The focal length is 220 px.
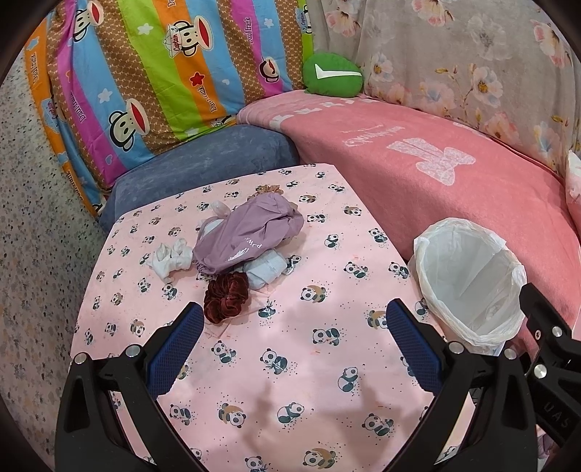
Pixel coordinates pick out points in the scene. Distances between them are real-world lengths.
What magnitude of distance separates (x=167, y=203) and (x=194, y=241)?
213 millimetres

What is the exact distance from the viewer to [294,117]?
2.519 ft

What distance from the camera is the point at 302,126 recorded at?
2.334ft

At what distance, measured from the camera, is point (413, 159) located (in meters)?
0.47

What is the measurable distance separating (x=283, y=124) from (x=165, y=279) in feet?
2.26

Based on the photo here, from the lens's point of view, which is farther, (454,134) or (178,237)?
(454,134)

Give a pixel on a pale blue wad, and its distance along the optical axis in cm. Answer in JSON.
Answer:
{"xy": [263, 271], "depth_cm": 30.2}

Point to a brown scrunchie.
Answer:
(269, 189)

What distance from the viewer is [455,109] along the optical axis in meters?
0.70

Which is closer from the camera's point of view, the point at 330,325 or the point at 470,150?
the point at 330,325

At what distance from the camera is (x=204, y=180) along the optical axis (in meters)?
0.67

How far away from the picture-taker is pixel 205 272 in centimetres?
30.3

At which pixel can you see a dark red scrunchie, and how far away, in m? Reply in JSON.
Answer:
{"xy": [225, 296], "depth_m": 0.288}

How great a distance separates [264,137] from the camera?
2.627 feet

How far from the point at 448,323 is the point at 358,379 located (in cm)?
14.0

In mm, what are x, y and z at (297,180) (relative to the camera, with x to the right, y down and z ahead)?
(5, -138, 525)

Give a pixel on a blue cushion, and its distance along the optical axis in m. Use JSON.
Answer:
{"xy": [203, 167], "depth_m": 0.680}

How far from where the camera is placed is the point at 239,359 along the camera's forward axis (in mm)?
250

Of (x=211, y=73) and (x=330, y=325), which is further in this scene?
(x=211, y=73)

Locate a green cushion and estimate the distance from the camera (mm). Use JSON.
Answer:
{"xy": [332, 74], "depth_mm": 986}

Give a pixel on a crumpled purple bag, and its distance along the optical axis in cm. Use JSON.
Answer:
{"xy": [247, 232], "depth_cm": 33.3}

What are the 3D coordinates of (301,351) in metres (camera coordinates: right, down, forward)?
(0.007, 0.142, 0.254)

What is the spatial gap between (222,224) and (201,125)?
0.81 metres
